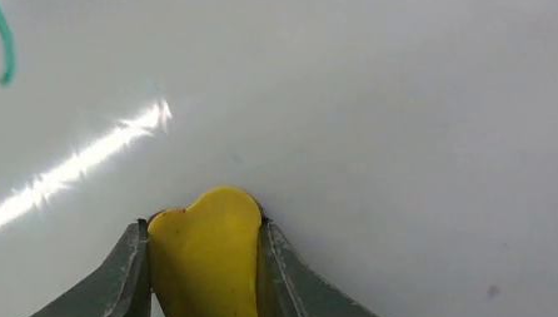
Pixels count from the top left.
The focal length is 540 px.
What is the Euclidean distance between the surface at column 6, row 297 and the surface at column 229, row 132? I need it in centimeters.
Roughly 7.9 cm.
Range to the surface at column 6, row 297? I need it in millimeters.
Roughly 143 mm.
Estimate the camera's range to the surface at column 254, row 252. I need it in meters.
Roughly 0.135 m.
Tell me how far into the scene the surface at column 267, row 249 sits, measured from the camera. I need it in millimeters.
Roughly 120 mm.
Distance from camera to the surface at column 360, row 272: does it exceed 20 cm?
No.
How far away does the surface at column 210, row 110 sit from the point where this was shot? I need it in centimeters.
Roughly 15.4 cm.
